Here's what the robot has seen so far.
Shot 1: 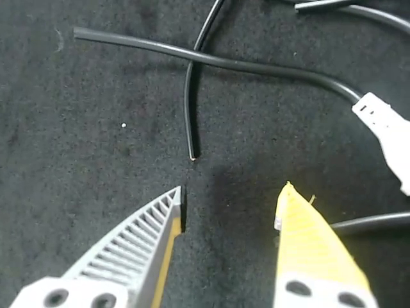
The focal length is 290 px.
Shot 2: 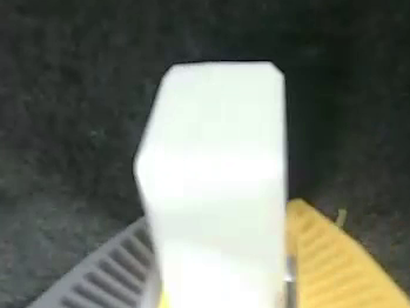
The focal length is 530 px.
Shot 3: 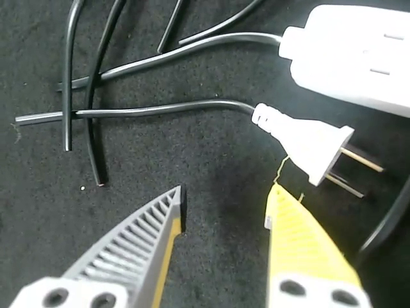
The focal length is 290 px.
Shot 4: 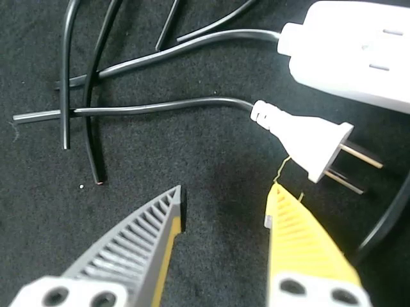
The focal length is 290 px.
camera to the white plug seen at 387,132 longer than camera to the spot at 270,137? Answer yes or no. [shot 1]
no
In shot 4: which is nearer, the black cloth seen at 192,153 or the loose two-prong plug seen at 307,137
loose two-prong plug
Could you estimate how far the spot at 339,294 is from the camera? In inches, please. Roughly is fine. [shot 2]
4
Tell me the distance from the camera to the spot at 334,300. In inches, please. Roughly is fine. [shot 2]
4
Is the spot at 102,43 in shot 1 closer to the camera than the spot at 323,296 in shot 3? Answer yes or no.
no
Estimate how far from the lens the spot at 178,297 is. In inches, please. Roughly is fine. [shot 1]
6
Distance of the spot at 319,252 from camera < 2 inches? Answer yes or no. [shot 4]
no
